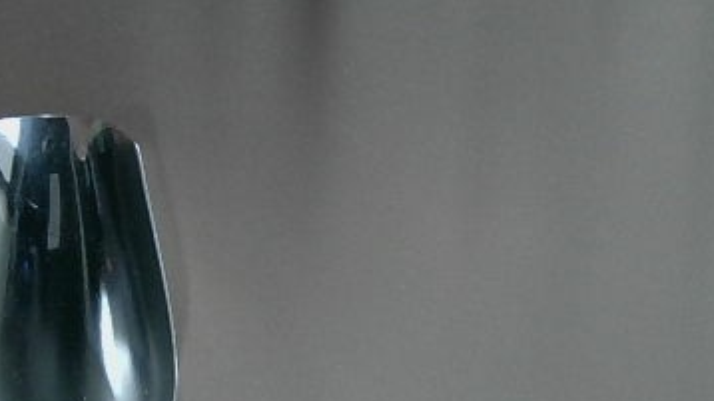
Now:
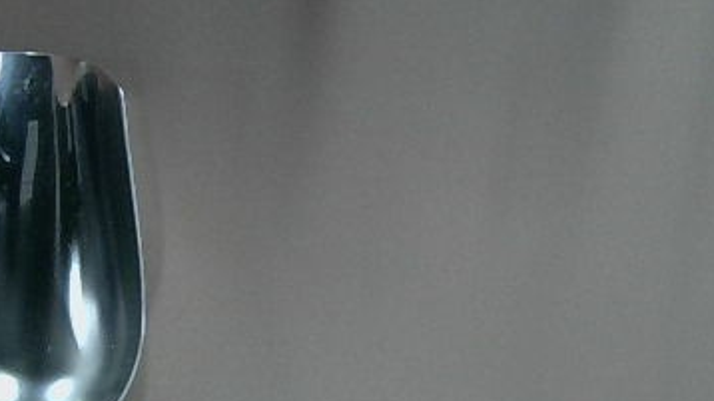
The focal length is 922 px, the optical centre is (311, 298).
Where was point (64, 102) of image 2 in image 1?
[82, 156]
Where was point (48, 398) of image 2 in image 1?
out of view
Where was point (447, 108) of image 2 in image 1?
[452, 133]
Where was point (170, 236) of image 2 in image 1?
[193, 279]
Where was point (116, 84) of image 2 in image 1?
[131, 139]
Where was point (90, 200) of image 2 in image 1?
[115, 252]
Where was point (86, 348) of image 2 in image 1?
[122, 394]
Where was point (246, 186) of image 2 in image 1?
[263, 225]
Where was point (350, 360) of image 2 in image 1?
[377, 385]
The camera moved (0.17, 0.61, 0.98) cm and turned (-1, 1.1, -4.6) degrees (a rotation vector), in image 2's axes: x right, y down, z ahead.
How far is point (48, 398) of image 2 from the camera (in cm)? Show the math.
Match in image 1: out of view, so can't triangulate
Depth by eye ≈ 31.2 cm
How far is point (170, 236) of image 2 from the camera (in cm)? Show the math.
Match in image 1: (193, 279)
Lens distortion: small
Without the rotation = (193, 279) rotated by (1, -1.1, 4.6) degrees = (177, 253)
Parallax in y = 253 - 236 = 17 px
Pixels from centre = 253 - 298 = -45 px
Depth = (focal length · move down - pixels from centre · move ahead) / parallax = (922 · 0.61 - (-45) · 0.98) / 17 = (562.42 - (-44.1)) / 17 = 606.52 / 17 = 35.7 cm
